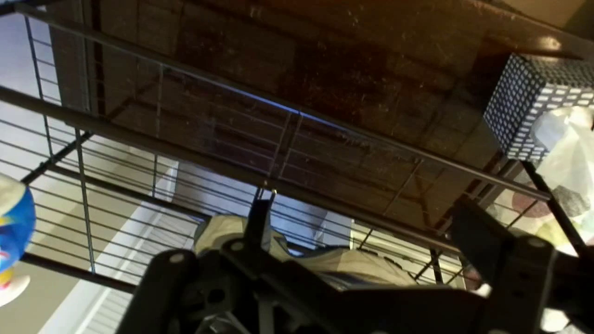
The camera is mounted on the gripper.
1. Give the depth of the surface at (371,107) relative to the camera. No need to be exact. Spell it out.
Six hundred thirty-four millimetres.
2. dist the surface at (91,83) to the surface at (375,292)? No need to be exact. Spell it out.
Eight hundred eighteen millimetres.
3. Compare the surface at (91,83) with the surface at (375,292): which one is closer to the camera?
The surface at (375,292).
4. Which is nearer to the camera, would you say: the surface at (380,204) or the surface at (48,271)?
The surface at (380,204).
